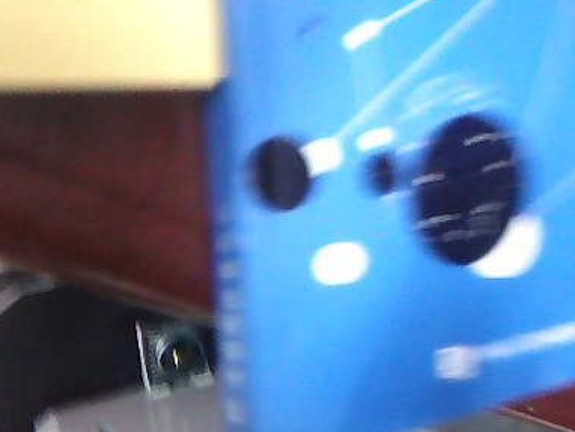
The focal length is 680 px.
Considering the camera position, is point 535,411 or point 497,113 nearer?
point 497,113

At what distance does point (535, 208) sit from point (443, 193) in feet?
0.083

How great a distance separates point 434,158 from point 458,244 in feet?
0.063

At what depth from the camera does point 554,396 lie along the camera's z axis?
194 mm

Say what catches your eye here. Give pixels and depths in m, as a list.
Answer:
- blue book [503, 154]: 0.137 m

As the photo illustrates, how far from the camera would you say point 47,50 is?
0.101m

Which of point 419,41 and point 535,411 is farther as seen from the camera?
point 535,411

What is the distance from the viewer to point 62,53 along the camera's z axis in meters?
0.102

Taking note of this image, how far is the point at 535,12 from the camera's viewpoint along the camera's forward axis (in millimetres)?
135

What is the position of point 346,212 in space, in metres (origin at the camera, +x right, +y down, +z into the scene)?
(0.011, -0.001, 0.124)

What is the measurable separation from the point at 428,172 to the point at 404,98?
0.015 metres

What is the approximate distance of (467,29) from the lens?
0.423ft

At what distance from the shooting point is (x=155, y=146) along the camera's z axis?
126mm

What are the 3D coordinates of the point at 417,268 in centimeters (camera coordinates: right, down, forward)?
(2.6, 1.0, 13.3)

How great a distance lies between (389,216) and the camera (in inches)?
5.04

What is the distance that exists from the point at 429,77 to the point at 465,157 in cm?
1.8

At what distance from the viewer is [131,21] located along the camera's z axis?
0.105 metres
